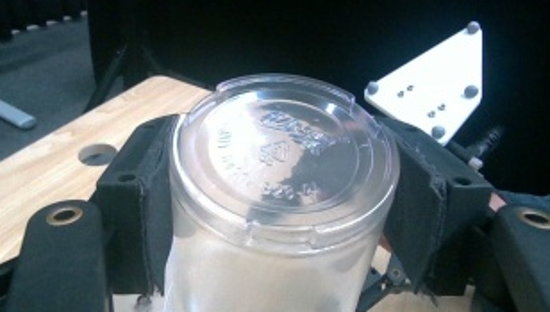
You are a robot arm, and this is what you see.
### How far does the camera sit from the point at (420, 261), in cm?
8.5

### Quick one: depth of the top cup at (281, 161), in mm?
89

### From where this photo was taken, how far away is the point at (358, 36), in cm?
104.8

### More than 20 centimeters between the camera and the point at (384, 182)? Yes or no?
no

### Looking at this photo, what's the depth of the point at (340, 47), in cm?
108.5

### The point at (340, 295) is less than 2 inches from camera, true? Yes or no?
no

